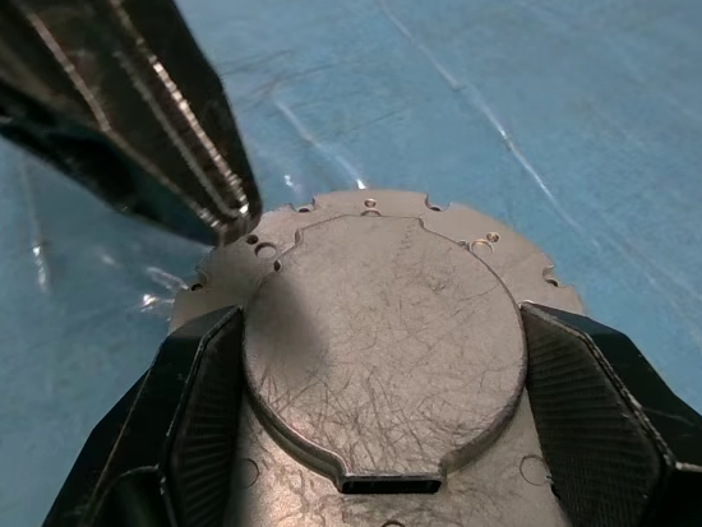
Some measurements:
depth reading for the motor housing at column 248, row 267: 0.110 m
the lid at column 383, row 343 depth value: 0.093 m
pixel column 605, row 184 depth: 0.177 m
